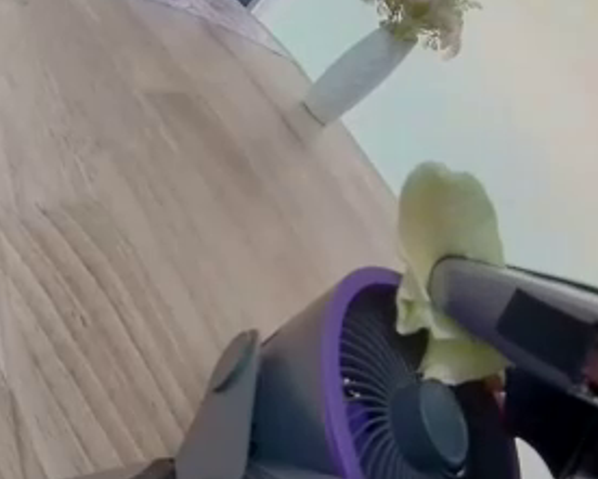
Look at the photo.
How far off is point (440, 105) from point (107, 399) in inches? About 43.9 in
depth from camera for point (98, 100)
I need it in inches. About 8.1 in
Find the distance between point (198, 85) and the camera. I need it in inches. About 13.0 in
